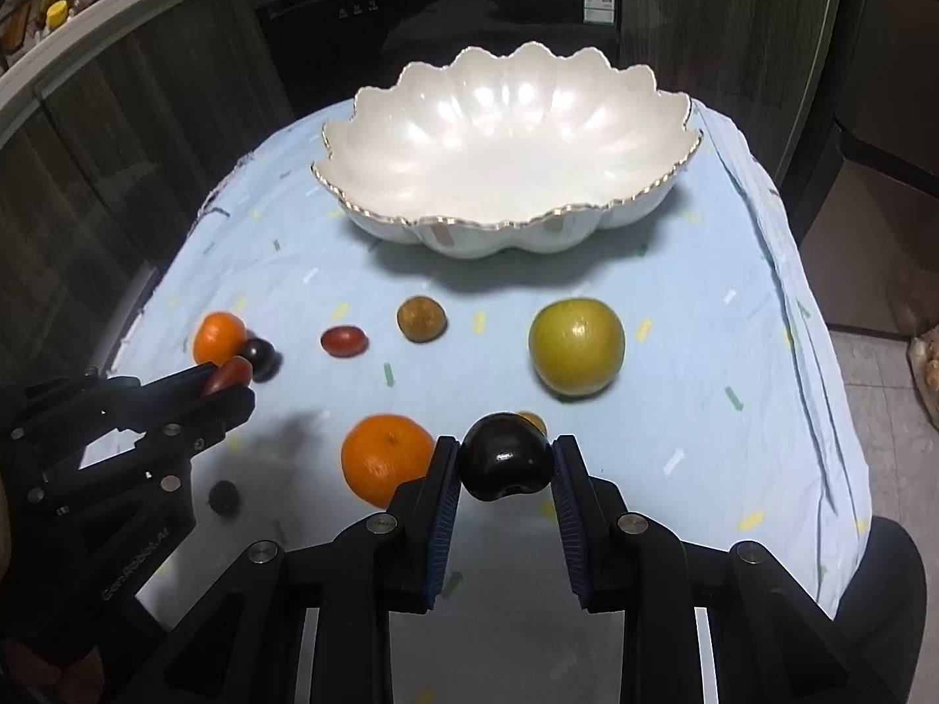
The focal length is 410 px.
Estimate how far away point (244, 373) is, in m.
0.150
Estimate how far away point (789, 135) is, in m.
0.498
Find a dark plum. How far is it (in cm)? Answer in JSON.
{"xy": [504, 456], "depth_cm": 11.1}
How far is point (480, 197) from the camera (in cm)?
29.0
